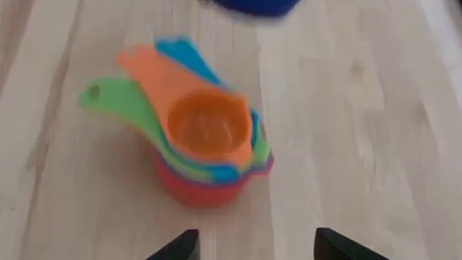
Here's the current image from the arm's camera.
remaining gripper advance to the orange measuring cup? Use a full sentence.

The forward offset of the orange measuring cup from the gripper's fingertips along the approach axis is 153 millimetres.

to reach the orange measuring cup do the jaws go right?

no

